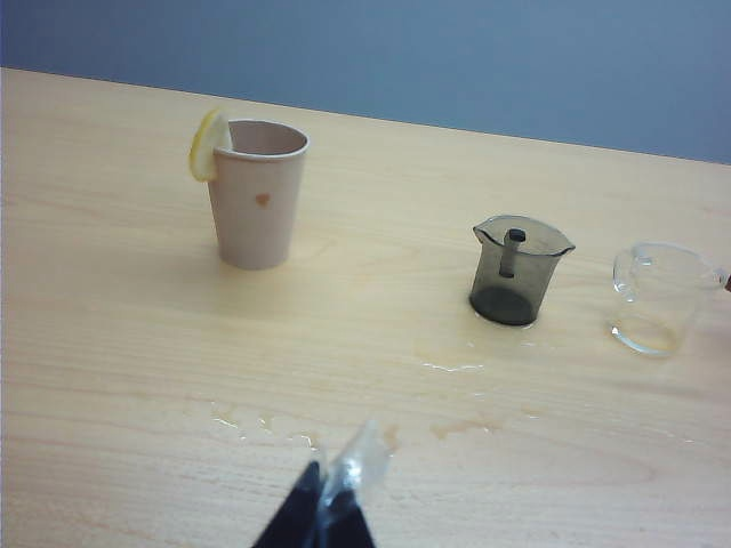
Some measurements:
Q: To spot the lemon slice at pixel (209, 146) near the beginning of an edge-to-edge sweep of the photo, should the sweep begin at the right or left edge?
Options: left | right
A: left
Q: Suppose a grasp at the current spot misses the lemon slice at pixel (209, 146). Seen from the camera, which side of the lemon slice at pixel (209, 146) did the empty grasp land on, right or left?
Options: right | left
A: right
